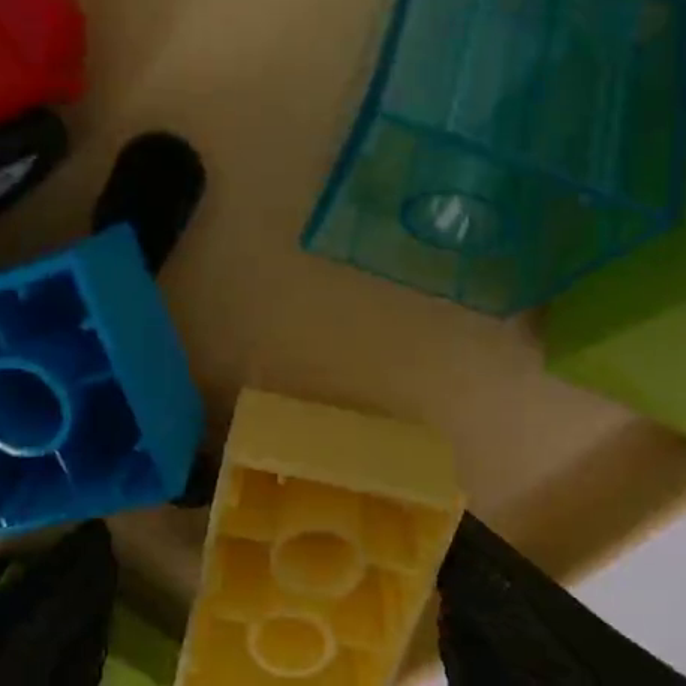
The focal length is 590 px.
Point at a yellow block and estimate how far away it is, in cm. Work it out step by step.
Pixel: (298, 568)
Edges: (207, 536), (435, 586)
Apparent size = sqrt((435 - 207)**2 + (586 - 536)**2) = 233 px
Actual size ~ 3.1 cm
Depth = focal length * actual size / apparent size = 590 * 3.1 / 233 = 7.8 cm
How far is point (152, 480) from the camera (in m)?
0.074
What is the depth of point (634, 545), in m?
0.089
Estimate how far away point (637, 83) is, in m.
0.061
